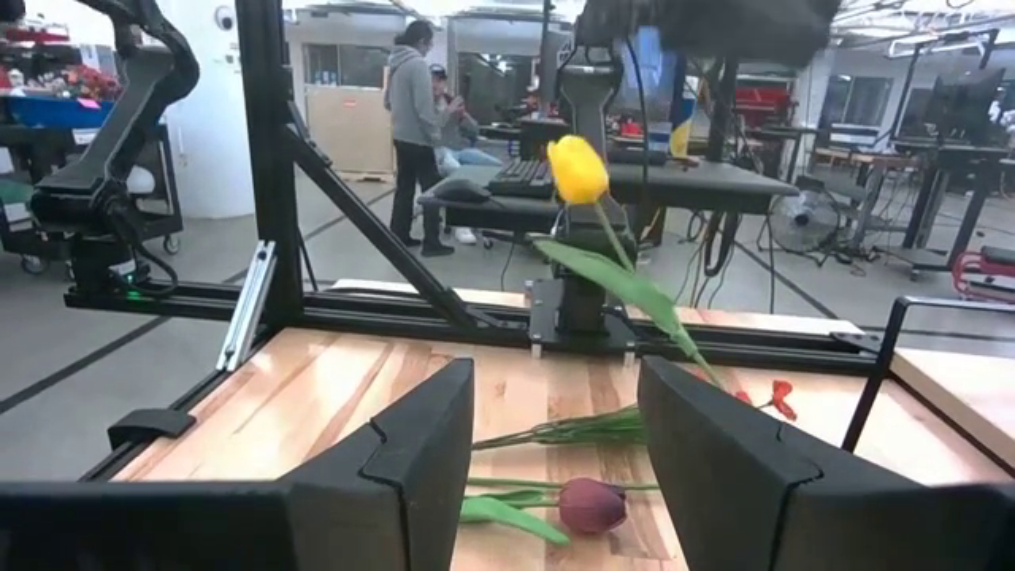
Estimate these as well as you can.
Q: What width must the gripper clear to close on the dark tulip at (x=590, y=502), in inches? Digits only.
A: 1.8
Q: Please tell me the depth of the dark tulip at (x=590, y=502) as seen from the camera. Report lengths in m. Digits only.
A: 0.345
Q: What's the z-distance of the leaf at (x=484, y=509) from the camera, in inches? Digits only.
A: 13.7
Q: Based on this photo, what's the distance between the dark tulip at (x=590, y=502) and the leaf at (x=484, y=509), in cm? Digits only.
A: 7.2
